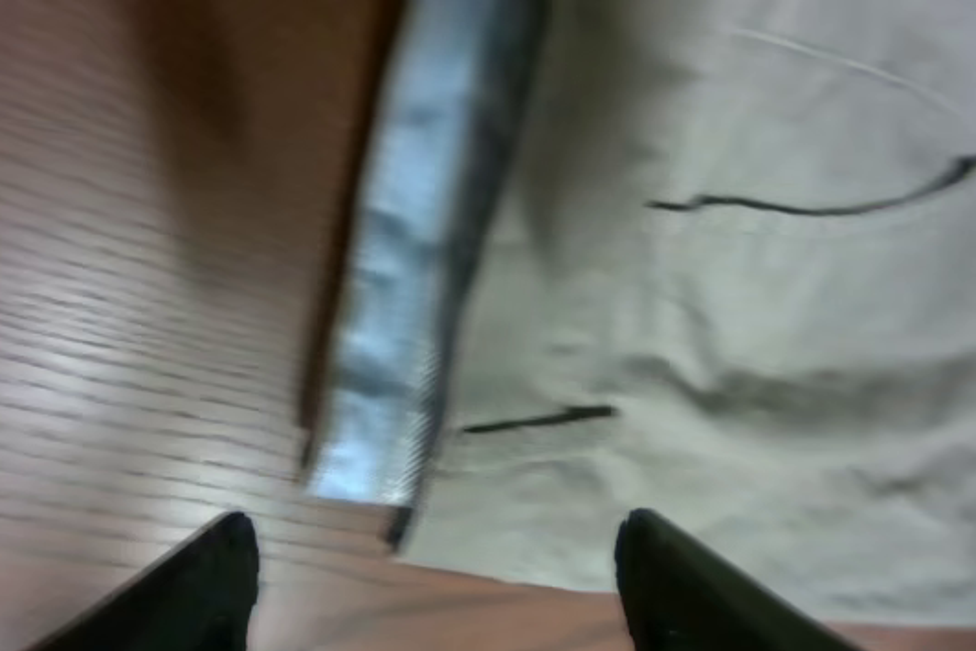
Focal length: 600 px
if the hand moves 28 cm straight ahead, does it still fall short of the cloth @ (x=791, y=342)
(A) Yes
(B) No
B

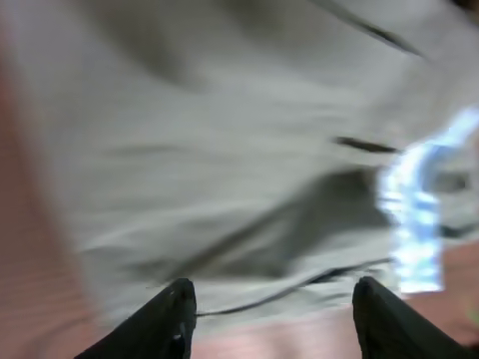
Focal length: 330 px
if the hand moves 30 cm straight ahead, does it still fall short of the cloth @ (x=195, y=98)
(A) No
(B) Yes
A

